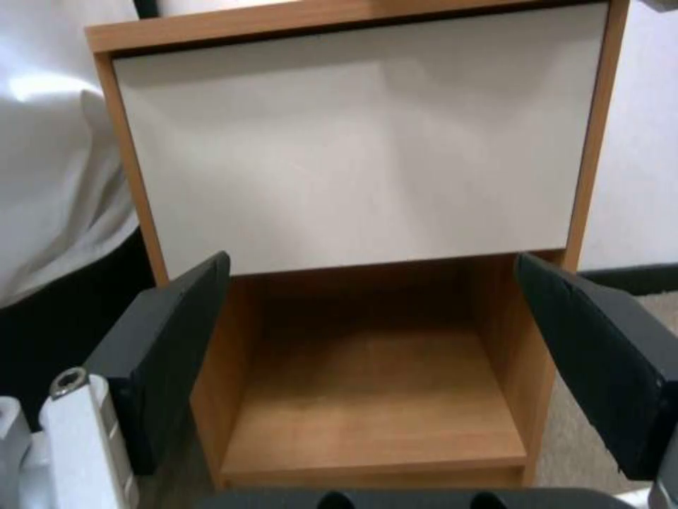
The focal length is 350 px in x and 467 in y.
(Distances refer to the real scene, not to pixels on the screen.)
The distance of the spot at pixel 476,360 from the spot at pixel 444,418 is about 99 mm.
The actual distance between the spot at pixel 480,81 and the spot at pixel 654,136 is close to 539 mm.
The depth of the spot at pixel 629,70 exceeds that of the spot at pixel 480,81 by 295 mm.
The spot at pixel 654,136 sits 574 mm from the camera.
